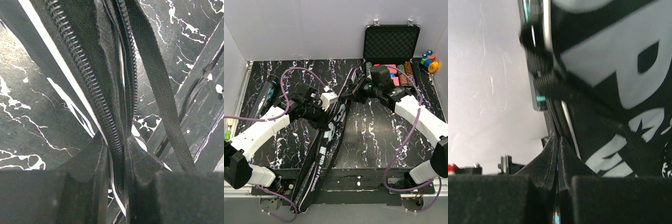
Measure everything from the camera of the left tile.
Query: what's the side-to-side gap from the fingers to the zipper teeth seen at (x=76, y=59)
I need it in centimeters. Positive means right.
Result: -1.4
